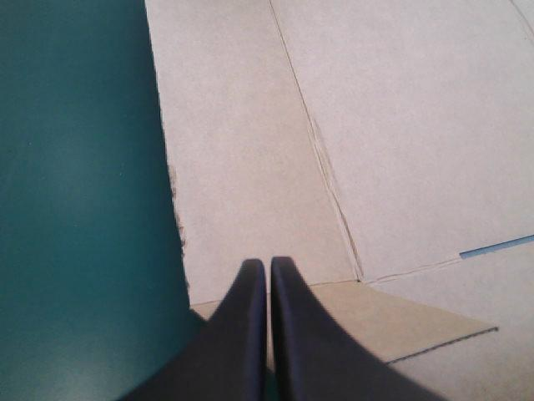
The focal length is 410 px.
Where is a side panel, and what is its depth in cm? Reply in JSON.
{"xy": [250, 167], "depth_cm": 26.3}
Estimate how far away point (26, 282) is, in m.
0.236
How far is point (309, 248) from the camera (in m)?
0.241
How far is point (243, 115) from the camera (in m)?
0.280
